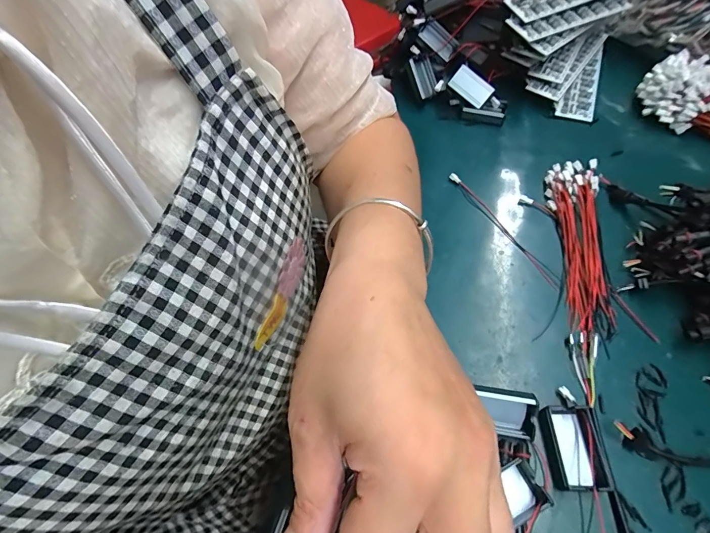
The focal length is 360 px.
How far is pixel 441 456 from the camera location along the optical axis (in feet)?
0.356

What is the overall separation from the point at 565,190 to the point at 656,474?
251mm

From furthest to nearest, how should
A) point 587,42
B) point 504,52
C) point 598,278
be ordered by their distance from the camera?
point 587,42
point 504,52
point 598,278

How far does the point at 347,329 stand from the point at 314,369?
0.019 metres

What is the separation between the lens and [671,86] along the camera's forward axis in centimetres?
38.8

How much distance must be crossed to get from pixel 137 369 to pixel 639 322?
35.5 centimetres

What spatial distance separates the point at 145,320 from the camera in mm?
159

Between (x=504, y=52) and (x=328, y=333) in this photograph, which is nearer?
(x=328, y=333)

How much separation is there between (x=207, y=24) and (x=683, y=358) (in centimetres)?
38.2

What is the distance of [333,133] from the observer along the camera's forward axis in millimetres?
267

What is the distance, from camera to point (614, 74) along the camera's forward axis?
19.09 inches

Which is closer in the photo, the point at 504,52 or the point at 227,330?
the point at 227,330

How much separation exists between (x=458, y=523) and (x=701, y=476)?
0.236 m

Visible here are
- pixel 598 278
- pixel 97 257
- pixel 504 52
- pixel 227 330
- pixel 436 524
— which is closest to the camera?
pixel 436 524

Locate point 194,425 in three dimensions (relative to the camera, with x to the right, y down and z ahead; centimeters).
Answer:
(-8.6, 8.5, 19.3)

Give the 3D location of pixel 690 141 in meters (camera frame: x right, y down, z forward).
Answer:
(0.368, -0.137, 0.397)

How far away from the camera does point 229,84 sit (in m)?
0.173

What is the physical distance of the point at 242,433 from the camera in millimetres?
241

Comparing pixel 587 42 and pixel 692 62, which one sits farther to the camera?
pixel 587 42

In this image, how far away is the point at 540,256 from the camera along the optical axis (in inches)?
13.30

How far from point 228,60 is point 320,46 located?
8.4cm

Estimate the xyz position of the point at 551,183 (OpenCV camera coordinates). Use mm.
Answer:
(204, -86, 376)

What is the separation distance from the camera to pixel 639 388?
0.884 ft
